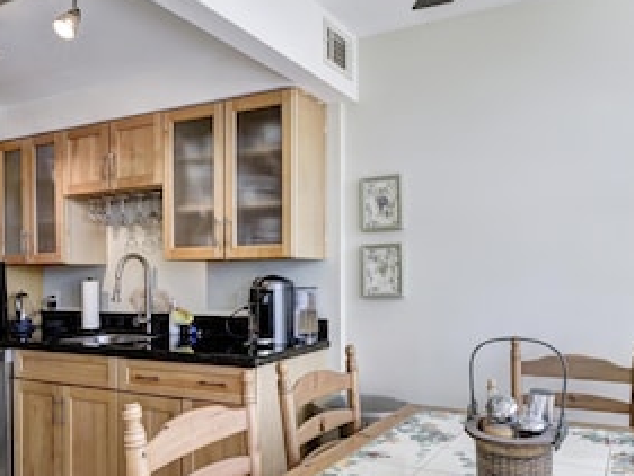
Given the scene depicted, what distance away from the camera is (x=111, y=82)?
11.6 feet

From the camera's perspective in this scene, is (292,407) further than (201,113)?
No

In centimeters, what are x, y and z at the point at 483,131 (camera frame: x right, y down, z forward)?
(79, -50, 282)

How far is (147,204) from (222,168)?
0.79 m

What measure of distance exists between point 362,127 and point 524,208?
0.94 m

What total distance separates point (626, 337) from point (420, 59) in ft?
5.29

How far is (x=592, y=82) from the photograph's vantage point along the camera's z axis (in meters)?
2.61

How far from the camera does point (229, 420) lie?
1.45 metres

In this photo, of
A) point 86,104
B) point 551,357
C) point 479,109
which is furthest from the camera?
point 86,104

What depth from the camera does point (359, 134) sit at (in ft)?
10.3

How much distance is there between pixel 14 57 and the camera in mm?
3137

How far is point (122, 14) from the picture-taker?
105 inches

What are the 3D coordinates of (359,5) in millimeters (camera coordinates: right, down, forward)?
(195, -1068, 2774)

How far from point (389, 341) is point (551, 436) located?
178 centimetres

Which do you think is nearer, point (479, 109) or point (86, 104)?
point (479, 109)

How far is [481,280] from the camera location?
279 centimetres

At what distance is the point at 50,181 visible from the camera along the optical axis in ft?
12.4

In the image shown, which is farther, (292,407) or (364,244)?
(364,244)

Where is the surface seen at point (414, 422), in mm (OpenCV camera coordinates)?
(328, 633, 1955)

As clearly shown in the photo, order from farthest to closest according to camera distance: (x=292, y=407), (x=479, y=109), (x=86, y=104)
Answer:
(x=86, y=104)
(x=479, y=109)
(x=292, y=407)

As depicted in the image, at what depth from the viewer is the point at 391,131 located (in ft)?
10.00

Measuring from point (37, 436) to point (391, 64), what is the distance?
9.04 ft

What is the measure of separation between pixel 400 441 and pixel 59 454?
212 centimetres
